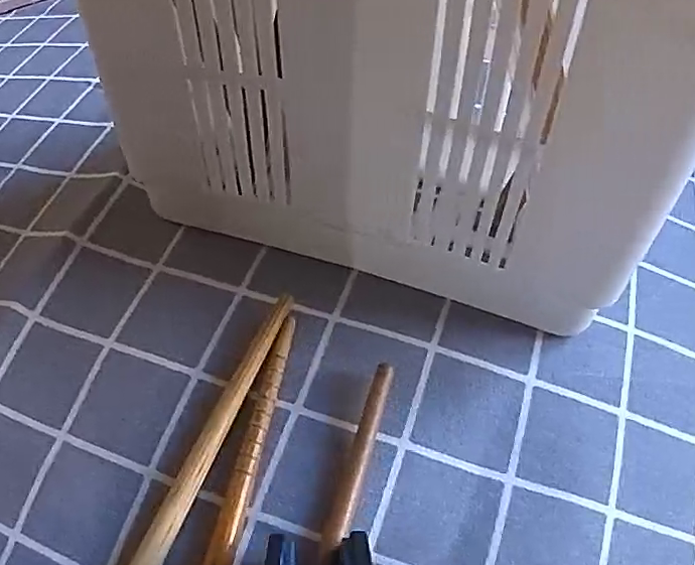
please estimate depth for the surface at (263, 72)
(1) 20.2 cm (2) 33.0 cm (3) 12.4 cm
(3)

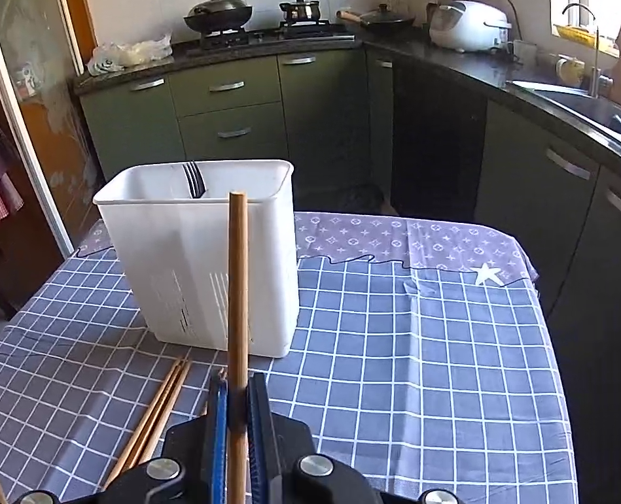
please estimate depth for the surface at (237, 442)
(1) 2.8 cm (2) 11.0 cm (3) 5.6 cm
(2)

